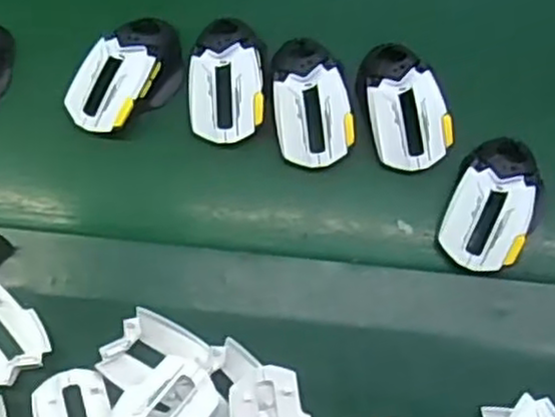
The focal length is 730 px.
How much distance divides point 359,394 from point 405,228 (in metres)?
0.14

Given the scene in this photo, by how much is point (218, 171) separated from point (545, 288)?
0.28 m

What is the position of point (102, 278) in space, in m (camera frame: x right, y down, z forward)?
(-0.139, 0.055, 0.587)

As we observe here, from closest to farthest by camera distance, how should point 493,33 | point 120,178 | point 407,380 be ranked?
point 407,380
point 120,178
point 493,33

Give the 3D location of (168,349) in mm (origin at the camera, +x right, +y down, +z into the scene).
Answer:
(-82, 107, 561)

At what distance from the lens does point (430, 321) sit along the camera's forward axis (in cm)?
57.4

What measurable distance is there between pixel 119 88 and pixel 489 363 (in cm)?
36.5

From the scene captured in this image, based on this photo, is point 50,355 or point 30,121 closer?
point 50,355

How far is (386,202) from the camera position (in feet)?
2.01

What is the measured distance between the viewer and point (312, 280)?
23.04 inches

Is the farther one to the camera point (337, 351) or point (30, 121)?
point (30, 121)

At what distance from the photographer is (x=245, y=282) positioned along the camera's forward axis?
1.881ft

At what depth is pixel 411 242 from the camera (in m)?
0.60

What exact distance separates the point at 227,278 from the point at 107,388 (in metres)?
0.12

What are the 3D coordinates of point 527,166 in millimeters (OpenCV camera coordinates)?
(201, -33, 589)

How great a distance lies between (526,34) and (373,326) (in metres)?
0.32

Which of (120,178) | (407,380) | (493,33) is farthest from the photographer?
(493,33)

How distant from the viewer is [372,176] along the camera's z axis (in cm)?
61.6

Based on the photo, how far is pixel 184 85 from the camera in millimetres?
627

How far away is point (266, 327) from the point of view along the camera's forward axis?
0.56 meters

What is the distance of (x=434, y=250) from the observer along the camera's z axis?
0.60 metres

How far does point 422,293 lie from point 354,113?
0.16 m

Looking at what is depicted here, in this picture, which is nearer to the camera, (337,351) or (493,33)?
(337,351)
